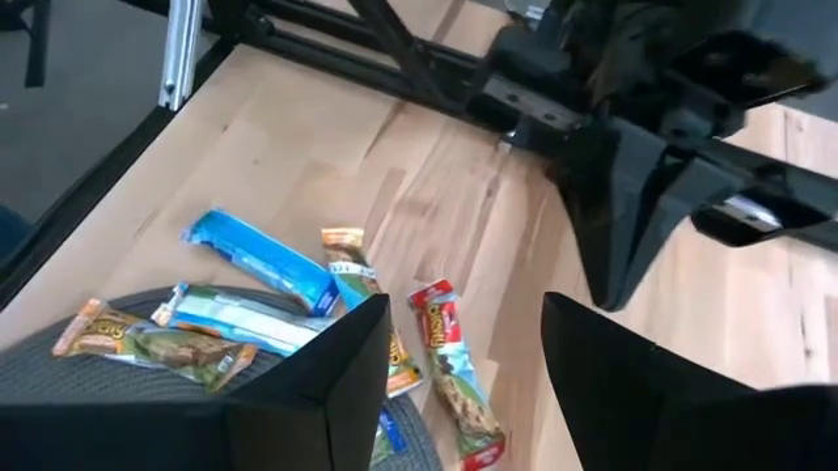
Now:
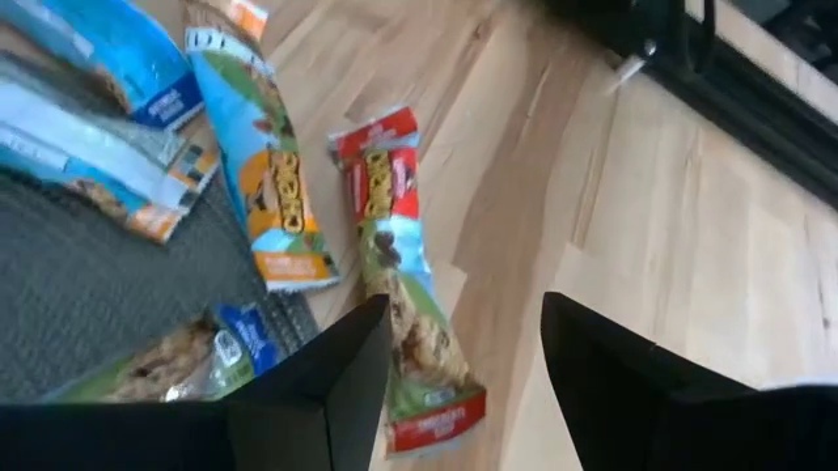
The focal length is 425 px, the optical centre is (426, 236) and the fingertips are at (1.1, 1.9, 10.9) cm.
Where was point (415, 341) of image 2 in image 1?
[465, 413]
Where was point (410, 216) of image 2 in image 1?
[456, 340]
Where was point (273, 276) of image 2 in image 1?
[390, 390]
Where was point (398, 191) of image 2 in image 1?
[447, 329]
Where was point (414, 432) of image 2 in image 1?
[473, 461]
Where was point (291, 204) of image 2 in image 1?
[392, 350]
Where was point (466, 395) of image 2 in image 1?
[496, 439]
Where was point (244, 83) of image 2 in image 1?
[359, 286]
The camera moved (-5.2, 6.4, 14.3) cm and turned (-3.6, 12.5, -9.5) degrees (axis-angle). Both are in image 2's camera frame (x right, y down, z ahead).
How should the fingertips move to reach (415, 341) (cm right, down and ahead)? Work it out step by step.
Match in image 1: (465, 413)
Lens distortion: small
With the camera's turn undone = (465, 413) rotated by (3.6, -12.5, 9.5) degrees = (345, 380)
Parallax in x = 345 - 415 = -70 px
Pixels from centre = 345 - 426 = -81 px
Depth = (focal length × move right - pixels from centre × move ahead) / parallax = (425 × (-5.2) - (-81) × 14.3) / (-70) = (-2210 - (-1158.3)) / (-70) = -1051.7 / (-70) = 15.0 cm
Right of the camera = (x - centre x) × depth / focal length = (415 - 426) × 15.0 / 425 = -0.4 cm
Down from the camera = (y - centre y) × depth / focal length = (341 - 236) × 15.0 / 425 = 3.7 cm
Offset = (right, down, depth) - fingertips = (-0.4, 3.7, 15.0) - (1.1, 1.9, 10.9) = (-1.5, 1.8, 4.1) cm
Between the fingers? no
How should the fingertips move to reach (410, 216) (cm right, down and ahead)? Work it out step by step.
Match in image 1: (456, 340)
Lens distortion: small
With the camera's turn undone = (456, 340) rotated by (3.6, -12.5, 9.5) degrees = (348, 309)
Parallax in y = 309 - 216 = 93 px
Pixels from centre = 309 - 236 = 73 px
Depth = (focal length × move down - pixels from centre × move ahead) / parallax = (425 × 6.4 - 73 × 14.3) / 93 = (2720 - 1043.9) / 93 = 1676.1 / 93 = 18.0 cm
Right of the camera = (x - centre x) × depth / focal length = (410 - 426) × 18.0 / 425 = -0.7 cm
Down from the camera = (y - centre y) × depth / focal length = (216 - 236) × 18.0 / 425 = -0.8 cm
Offset = (right, down, depth) - fingertips = (-0.7, -0.8, 18.0) - (1.1, 1.9, 10.9) = (-1.8, -2.7, 7.1) cm
Between the fingers? no
